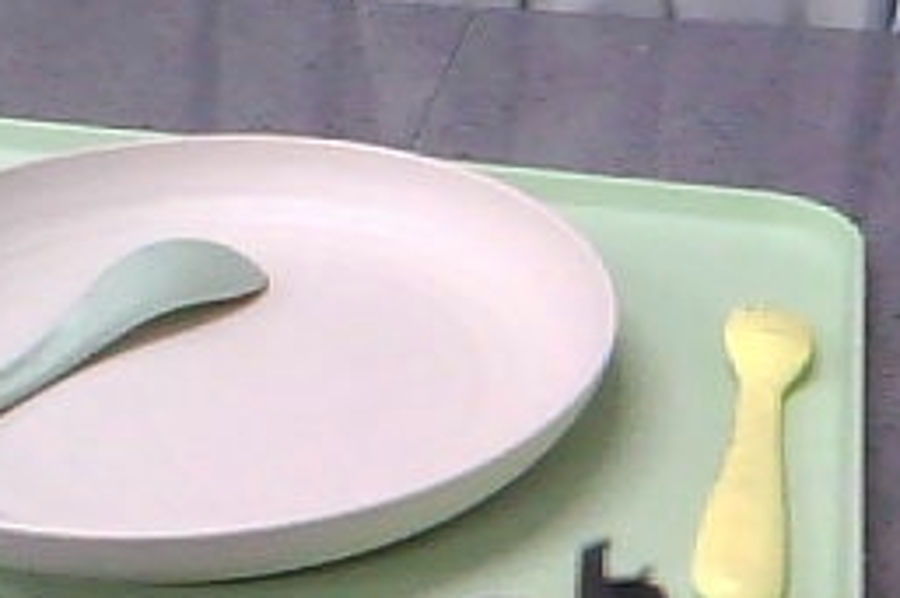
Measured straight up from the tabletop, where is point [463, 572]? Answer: It's 0 millimetres up.
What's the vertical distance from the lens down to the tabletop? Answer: The camera is at 255 millimetres.
